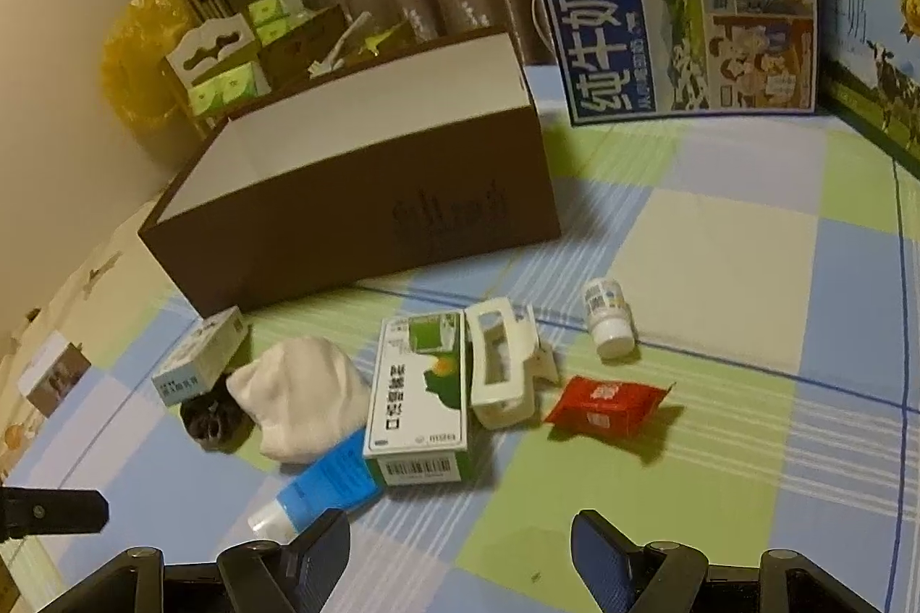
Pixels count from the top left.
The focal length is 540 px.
Looking at the small white bottle and the white cloth located at (302,391), which would measure shorter in length if you took a ruler to it? The small white bottle.
Which horizontal direction in the frame leads the white cloth located at (302,391) to the small white bottle? Right.
